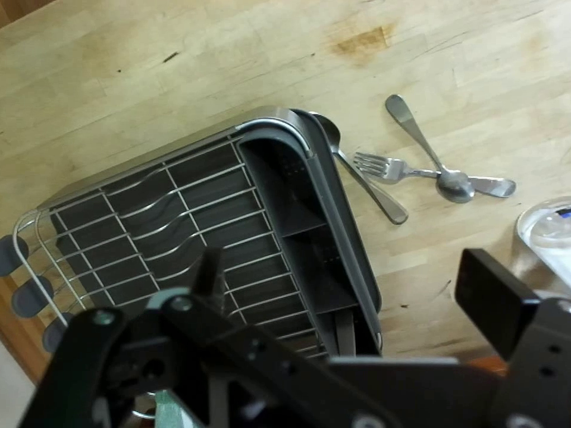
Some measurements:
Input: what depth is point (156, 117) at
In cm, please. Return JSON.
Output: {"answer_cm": 53.4}
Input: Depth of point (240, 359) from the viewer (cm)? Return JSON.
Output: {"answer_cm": 8.6}
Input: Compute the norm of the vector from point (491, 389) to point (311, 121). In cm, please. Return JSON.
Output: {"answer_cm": 41.5}
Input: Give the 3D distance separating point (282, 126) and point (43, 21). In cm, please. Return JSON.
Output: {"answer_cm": 32.5}
